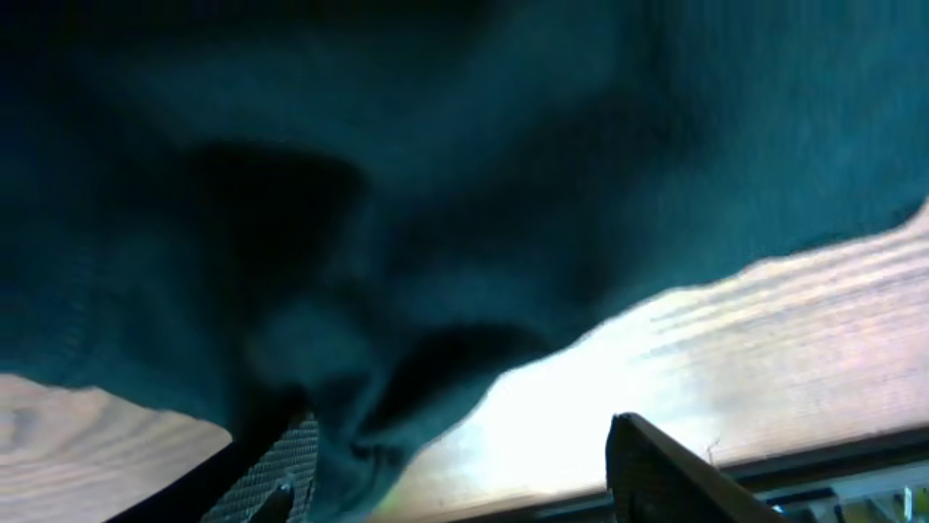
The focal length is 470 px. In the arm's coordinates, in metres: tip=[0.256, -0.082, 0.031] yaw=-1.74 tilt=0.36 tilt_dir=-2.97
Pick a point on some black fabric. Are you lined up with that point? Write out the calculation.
Black fabric: at (346, 195)
Spot straight below the gripper: (447, 311)
Gap right in the picture ≈ -0.021 m
Gap up in the picture ≈ 0.031 m
Picture right, in the arm's axes = (cos(yaw), sin(yaw)) = (cos(-1.74), sin(-1.74)) = (-0.168, -0.986)
Picture up, in the arm's axes = (-sin(yaw), cos(yaw)) = (0.986, -0.168)
Move = gap right × picture right + gap up × picture up = -0.021 × (-0.168, -0.986) + 0.031 × (0.986, -0.168) = (0.034, 0.015) m
Target = tip + move = (0.256, -0.082) + (0.034, 0.015) = (0.290, -0.067) m
Distance to move = √(0.034² + 0.015²) = 0.037 m
Lined up (within 0.02 m)? 0.037 ≥ 0.02, so no
